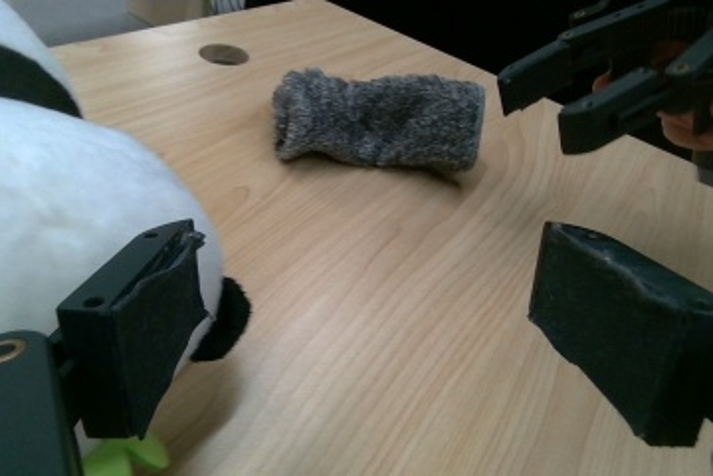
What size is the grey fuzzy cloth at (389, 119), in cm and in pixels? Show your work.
Actual span ≈ 14.5 cm
Edges: (274, 111), (480, 127)
Apparent span = √((480 − 274)² + (127 − 111)²) = 207 px
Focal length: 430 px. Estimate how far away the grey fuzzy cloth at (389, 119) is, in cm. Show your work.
Depth = focal length × actual span ÷ apparent span = 430 × 14.5 ÷ 207 = 30.1 cm
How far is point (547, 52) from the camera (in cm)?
22.4
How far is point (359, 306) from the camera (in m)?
0.233
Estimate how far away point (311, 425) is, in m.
0.183
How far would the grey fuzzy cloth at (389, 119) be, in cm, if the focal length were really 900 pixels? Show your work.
Depth = focal length × actual span ÷ apparent span = 900 × 14.5 ÷ 207 = 63.0 cm
